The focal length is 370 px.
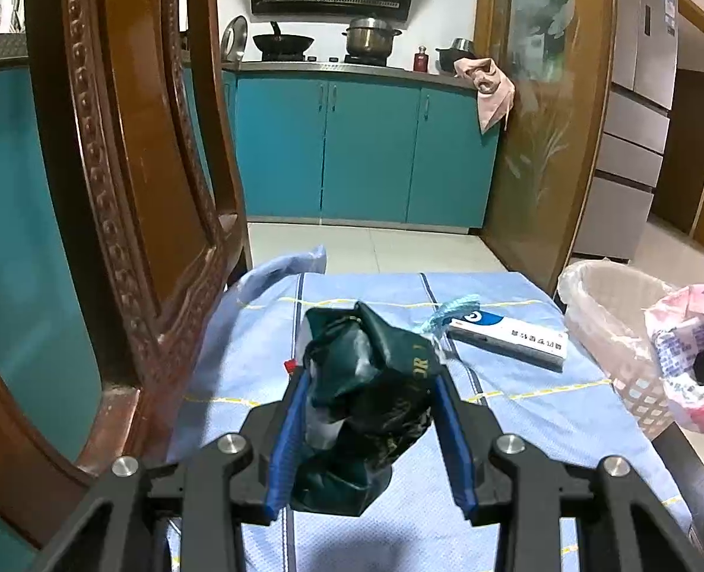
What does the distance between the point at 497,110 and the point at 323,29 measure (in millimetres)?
1043

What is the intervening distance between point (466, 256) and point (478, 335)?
4.386 ft

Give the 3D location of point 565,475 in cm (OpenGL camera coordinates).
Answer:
(4.8, -4.3, -6.4)

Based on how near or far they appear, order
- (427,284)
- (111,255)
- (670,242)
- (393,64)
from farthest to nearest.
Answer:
1. (670,242)
2. (393,64)
3. (427,284)
4. (111,255)

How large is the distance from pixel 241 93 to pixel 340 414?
5.496 ft

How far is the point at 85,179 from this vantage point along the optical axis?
0.443ft

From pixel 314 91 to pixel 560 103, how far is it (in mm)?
1031

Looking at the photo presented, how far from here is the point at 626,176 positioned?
4.897ft

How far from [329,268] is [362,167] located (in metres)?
0.54

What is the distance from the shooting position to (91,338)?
6.24 inches

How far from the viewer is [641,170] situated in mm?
1467

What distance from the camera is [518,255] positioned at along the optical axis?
1.46m

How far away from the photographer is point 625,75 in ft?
3.98

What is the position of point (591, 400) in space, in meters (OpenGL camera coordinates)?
(0.233, -0.112, -0.288)

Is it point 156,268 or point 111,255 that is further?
point 156,268

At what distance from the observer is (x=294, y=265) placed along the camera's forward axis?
0.49 m

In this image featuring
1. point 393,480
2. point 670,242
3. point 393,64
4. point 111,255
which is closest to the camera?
point 111,255

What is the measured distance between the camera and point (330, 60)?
1.46 metres

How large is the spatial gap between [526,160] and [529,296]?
1188 millimetres

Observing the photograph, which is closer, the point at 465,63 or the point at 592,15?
the point at 592,15

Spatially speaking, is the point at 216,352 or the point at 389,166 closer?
the point at 216,352

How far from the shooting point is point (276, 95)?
1.45 m

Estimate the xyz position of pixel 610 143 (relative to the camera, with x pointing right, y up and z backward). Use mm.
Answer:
(1303, 729, -1406)
